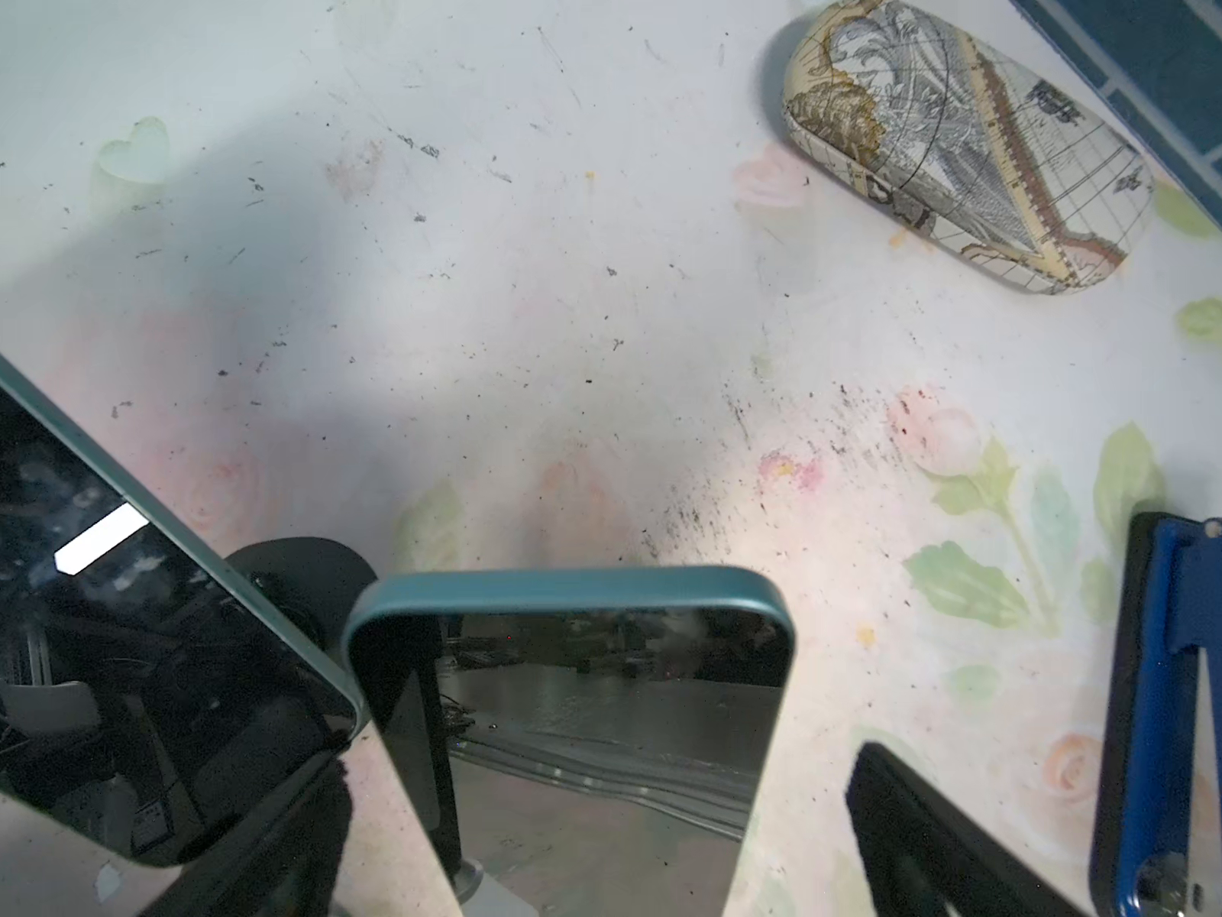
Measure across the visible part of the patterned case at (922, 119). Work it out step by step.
Physical span ≈ 15.5 cm
Endpoints: (799, 46), (1130, 244)
Span in the image = √((1130 - 799)² + (244 - 46)²) = 386 px
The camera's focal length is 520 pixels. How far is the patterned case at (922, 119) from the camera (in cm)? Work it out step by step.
Distance from the camera = focal length × physical span / span in the image = 520 × 15.5 / 386 = 20.9 cm
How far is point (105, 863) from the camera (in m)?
0.199
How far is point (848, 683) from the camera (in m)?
0.211
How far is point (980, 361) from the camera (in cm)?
23.2
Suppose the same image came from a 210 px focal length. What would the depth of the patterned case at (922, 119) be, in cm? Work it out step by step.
Distance from the camera = focal length × physical span / span in the image = 210 × 15.5 / 386 = 8.4 cm
